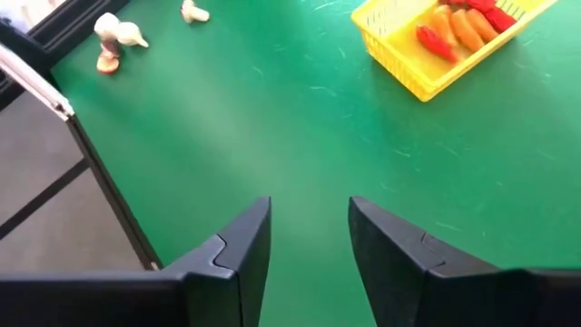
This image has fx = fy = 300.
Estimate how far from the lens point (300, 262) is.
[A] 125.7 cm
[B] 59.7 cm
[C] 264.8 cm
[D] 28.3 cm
D
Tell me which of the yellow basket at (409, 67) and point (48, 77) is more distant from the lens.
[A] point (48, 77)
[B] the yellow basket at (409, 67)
A
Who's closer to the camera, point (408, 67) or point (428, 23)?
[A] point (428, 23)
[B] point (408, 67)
B
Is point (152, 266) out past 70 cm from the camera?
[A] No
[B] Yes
A
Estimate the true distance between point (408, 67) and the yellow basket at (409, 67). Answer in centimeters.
0.2 cm
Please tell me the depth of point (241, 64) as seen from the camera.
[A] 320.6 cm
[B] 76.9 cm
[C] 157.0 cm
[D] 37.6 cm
D
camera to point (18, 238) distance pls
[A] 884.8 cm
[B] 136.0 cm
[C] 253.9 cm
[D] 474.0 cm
B
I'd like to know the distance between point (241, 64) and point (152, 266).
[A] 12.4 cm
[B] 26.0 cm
B
